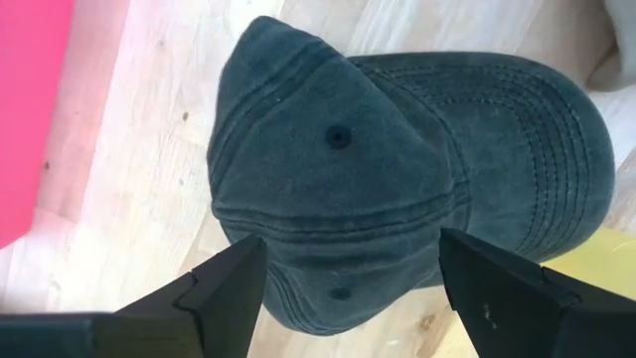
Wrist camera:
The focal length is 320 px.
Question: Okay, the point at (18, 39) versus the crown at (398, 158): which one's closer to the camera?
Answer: the crown at (398, 158)

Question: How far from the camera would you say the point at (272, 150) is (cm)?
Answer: about 12.6 centimetres

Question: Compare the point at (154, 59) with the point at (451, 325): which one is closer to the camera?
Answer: the point at (154, 59)

